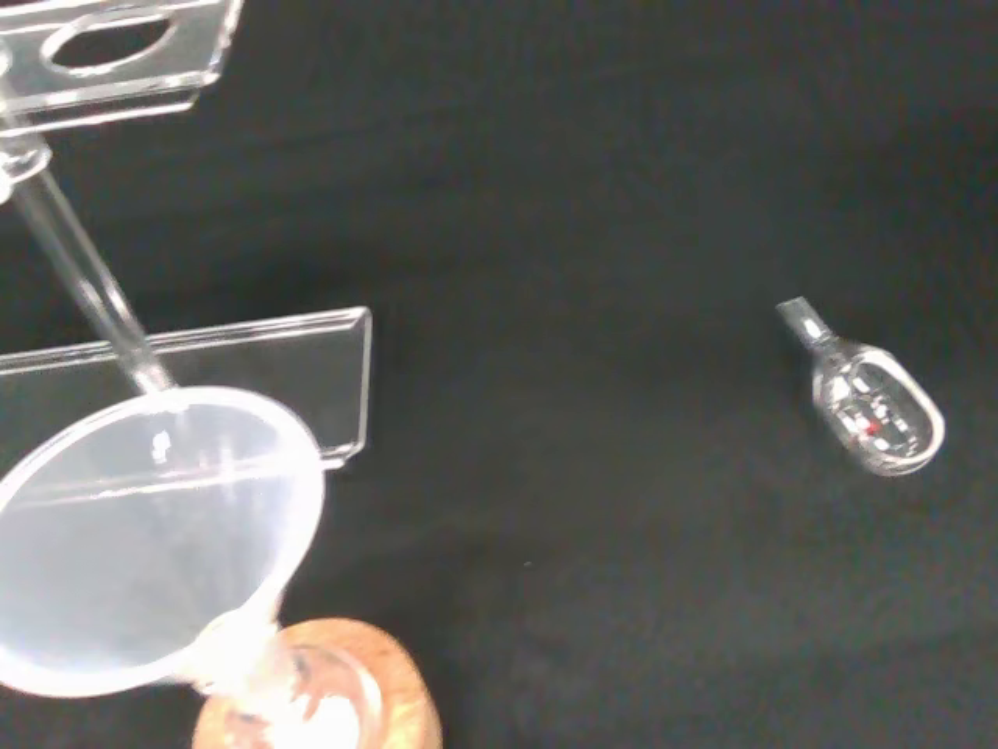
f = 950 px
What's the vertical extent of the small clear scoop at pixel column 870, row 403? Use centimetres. 2.4
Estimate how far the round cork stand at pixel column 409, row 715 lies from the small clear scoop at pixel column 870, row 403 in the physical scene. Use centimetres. 23.0
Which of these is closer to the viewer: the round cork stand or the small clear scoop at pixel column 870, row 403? round cork stand
